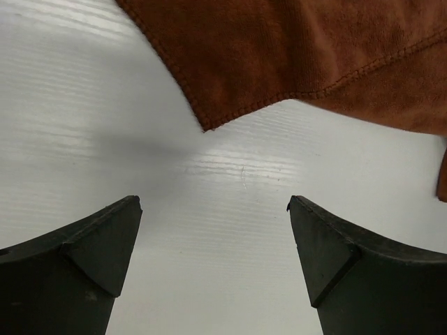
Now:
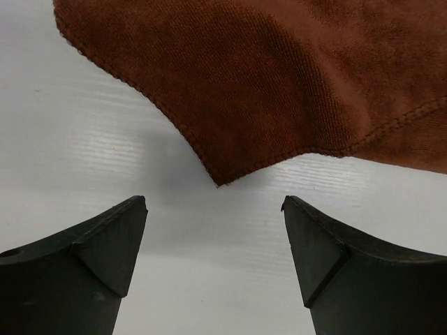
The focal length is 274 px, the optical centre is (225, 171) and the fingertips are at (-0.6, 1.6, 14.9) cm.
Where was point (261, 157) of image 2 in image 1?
[246, 103]
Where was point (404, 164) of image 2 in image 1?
[357, 115]
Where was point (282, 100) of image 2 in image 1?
[271, 46]
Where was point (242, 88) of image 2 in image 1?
[238, 30]
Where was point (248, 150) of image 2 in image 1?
[235, 95]
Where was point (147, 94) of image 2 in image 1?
[146, 30]
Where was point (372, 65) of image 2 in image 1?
[340, 23]
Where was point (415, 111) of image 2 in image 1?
[370, 65]
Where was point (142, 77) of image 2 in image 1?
[145, 8]
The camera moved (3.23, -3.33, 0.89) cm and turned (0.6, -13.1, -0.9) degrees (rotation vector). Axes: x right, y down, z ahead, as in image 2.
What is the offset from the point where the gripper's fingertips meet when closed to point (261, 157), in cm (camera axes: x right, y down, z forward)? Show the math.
In image 1: (246, 103)
Lens distortion: small
With the camera's turn undone = (246, 103) rotated by (-0.6, 13.1, 0.9) degrees = (312, 104)
Disparity in y = 104 − 157 = -53 px
Pixels from centre = 104 − 171 = -67 px
Depth = (focal length × move down − pixels from centre × move ahead) ÷ disparity = (274 × (-3.33) − (-67) × 0.89) ÷ (-53) = (-912.42 − (-59.63)) ÷ (-53) = -852.79 ÷ (-53) = 16.1 cm
Right of the camera = (x − centre x) × depth ÷ focal length = (261 − 225) × 16.1 ÷ 274 = 2.1 cm
Down from the camera = (y − centre y) × depth ÷ focal length = (157 − 171) × 16.1 ÷ 274 = -0.8 cm
Offset = (right, down, depth) − fingertips = (2.1, -0.8, 16.1) − (-0.6, 1.6, 14.9) = (2.7, -2.4, 1.2) cm
Between the fingers? no
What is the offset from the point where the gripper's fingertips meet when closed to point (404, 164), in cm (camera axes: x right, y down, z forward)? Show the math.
In image 1: (357, 115)
Lens distortion: small
With the camera's turn undone = (357, 115) rotated by (-0.6, 13.1, 0.9) degrees = (446, 112)
Disparity in y = 112 − 164 = -52 px
Pixels from centre = 112 − 171 = -59 px
Depth = (focal length × move down − pixels from centre × move ahead) ÷ disparity = (274 × (-3.33) − (-59) × 0.89) ÷ (-52) = (-912.42 − (-52.51)) ÷ (-52) = -859.91 ÷ (-52) = 16.5 cm
Right of the camera = (x − centre x) × depth ÷ focal length = (404 − 225) × 16.5 ÷ 274 = 10.8 cm
Down from the camera = (y − centre y) × depth ÷ focal length = (164 − 171) × 16.5 ÷ 274 = -0.4 cm
Offset = (right, down, depth) − fingertips = (10.8, -0.4, 16.5) − (-0.6, 1.6, 14.9) = (11.4, -2.0, 1.6) cm
Between the fingers? no
